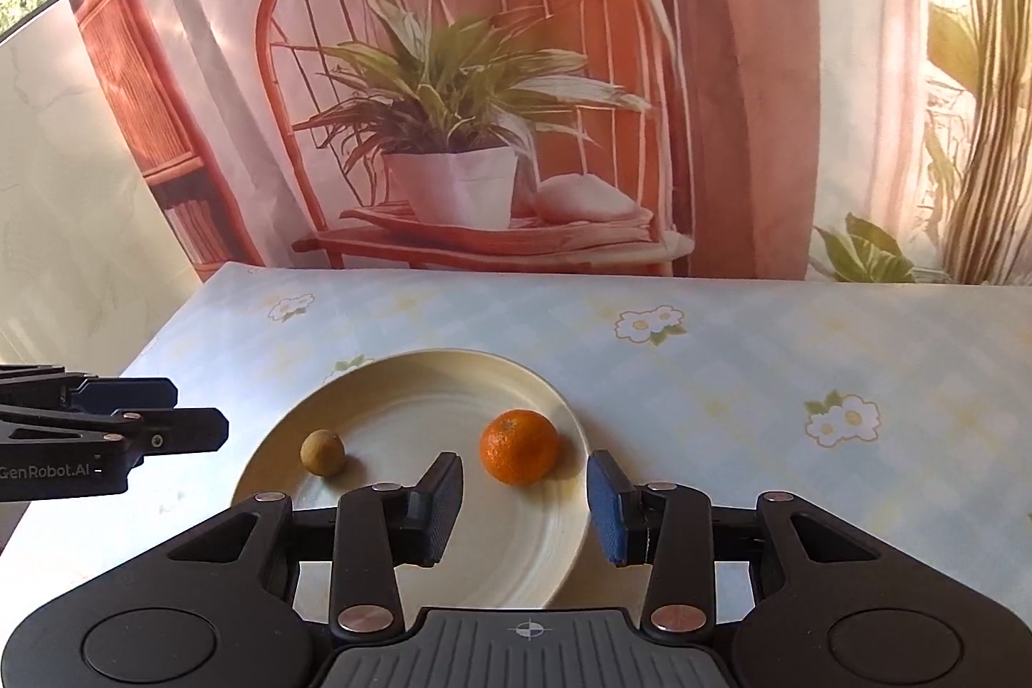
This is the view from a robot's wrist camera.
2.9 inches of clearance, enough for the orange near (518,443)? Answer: Yes
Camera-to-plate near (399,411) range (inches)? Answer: About 12.3 inches
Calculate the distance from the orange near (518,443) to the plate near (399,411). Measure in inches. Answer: About 3.9 inches
